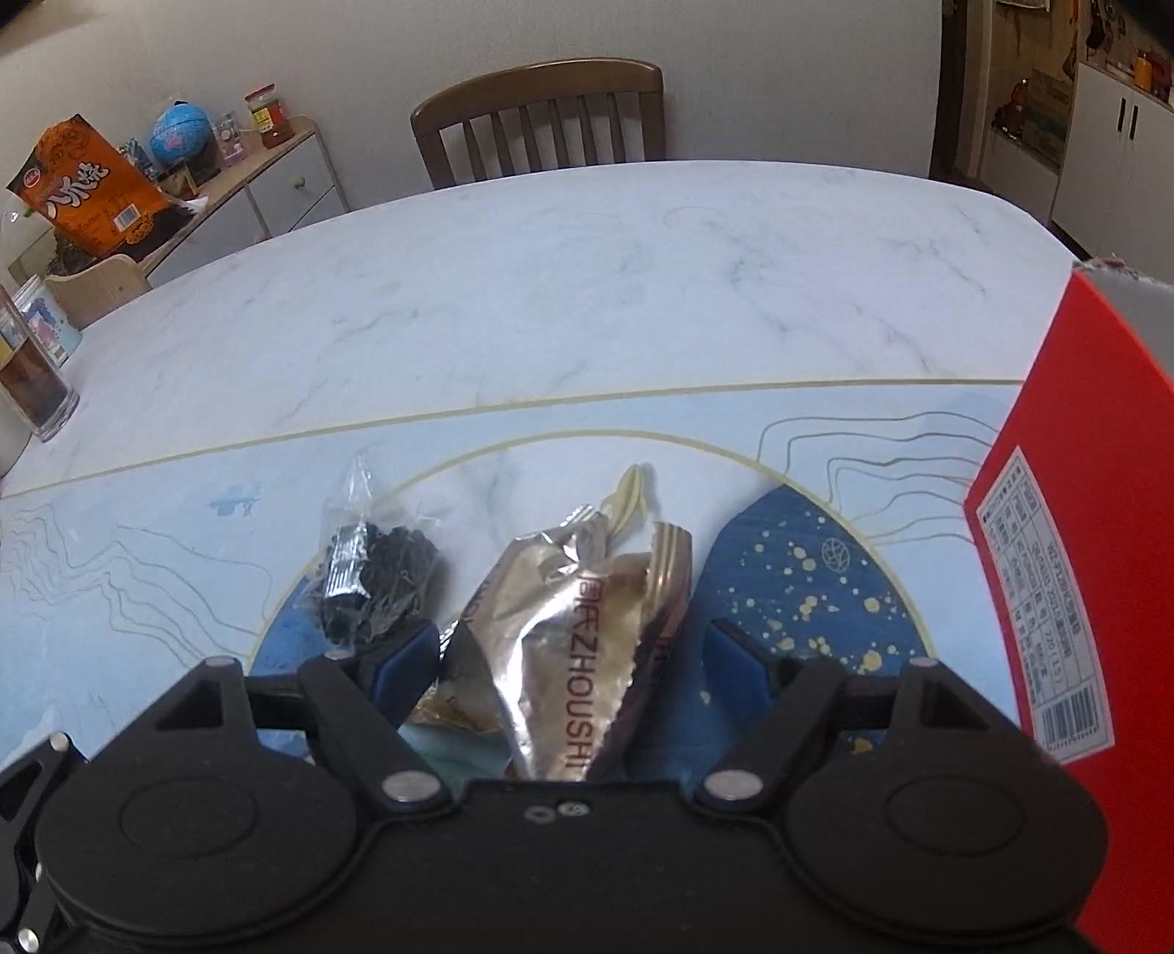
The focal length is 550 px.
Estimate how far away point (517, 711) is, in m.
0.105
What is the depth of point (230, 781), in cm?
4.9
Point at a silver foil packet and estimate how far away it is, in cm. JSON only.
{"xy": [560, 647], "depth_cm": 11.1}
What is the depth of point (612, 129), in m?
0.854
